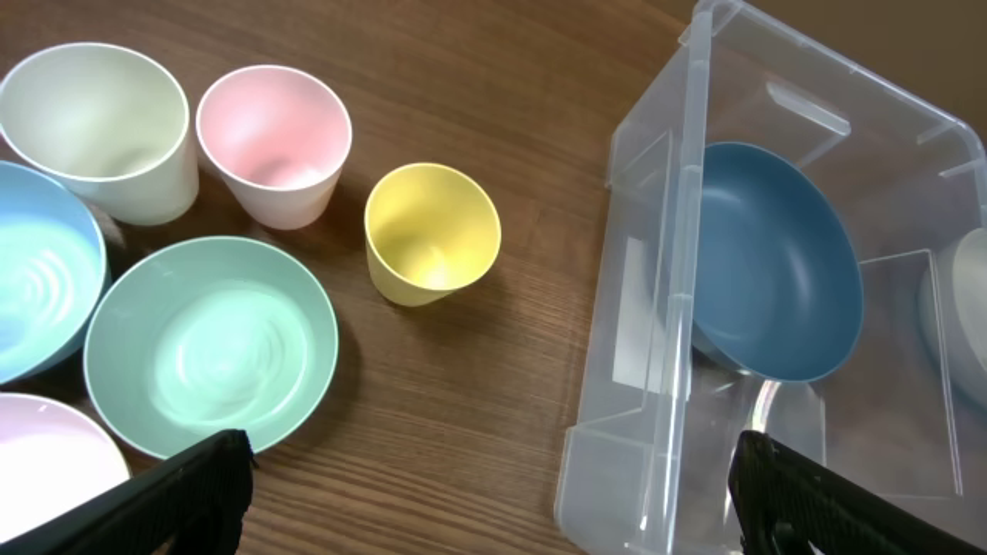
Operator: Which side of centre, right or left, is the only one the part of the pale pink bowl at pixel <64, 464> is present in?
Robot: Left
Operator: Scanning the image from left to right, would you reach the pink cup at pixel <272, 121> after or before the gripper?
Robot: Before
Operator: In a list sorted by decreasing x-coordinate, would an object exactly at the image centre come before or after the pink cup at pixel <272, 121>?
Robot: Before
